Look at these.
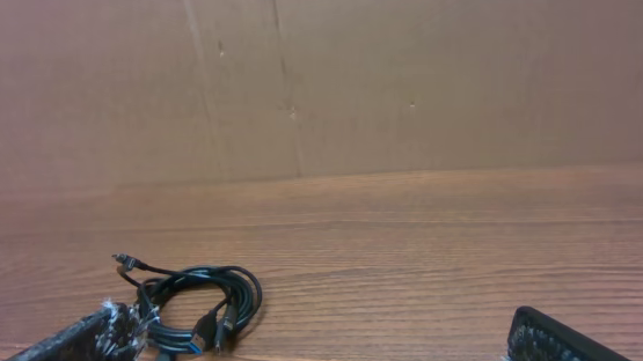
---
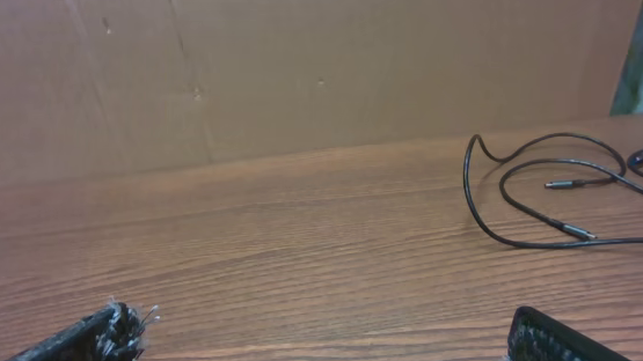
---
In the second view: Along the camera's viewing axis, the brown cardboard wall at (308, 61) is 0.566 m out.
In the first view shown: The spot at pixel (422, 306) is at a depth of 0.345 m.
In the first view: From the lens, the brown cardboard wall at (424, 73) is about 0.559 m away.
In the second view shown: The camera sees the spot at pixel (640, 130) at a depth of 0.552 m.
